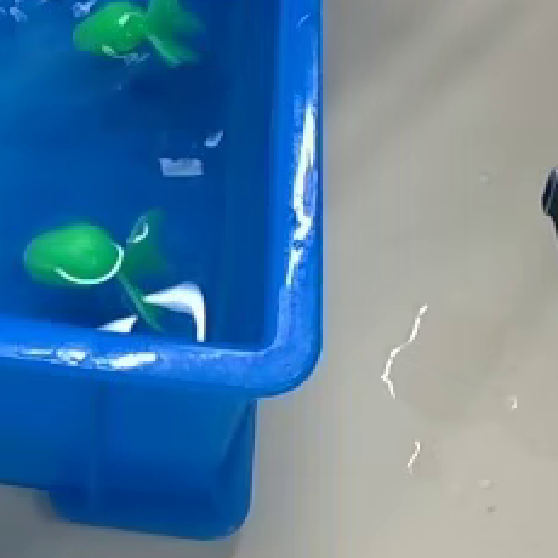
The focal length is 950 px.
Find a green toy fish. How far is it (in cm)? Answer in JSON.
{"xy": [78, 255], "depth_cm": 22.1}
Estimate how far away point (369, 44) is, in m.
0.304
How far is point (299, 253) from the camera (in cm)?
18.0
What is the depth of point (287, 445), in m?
0.221
